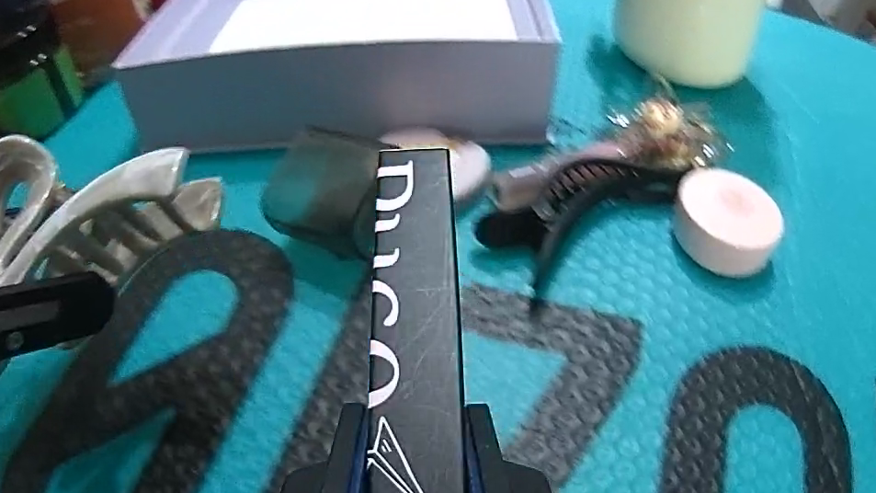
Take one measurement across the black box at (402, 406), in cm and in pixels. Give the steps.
Actual span ≈ 1.7 cm
Opposite edges: (367, 407), (462, 405)
Span in pixels = sqrt((462 - 367)^2 + (407 - 405)^2) = 95 px
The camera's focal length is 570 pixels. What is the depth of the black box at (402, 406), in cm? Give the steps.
Distance from the camera = focal length * actual span / span in pixels = 570 * 1.7 / 95 = 10.2 cm
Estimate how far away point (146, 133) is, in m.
0.273
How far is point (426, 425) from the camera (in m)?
0.100
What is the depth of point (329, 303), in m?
0.215
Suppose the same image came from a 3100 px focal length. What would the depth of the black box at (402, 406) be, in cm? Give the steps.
Distance from the camera = focal length * actual span / span in pixels = 3100 * 1.7 / 95 = 55.5 cm
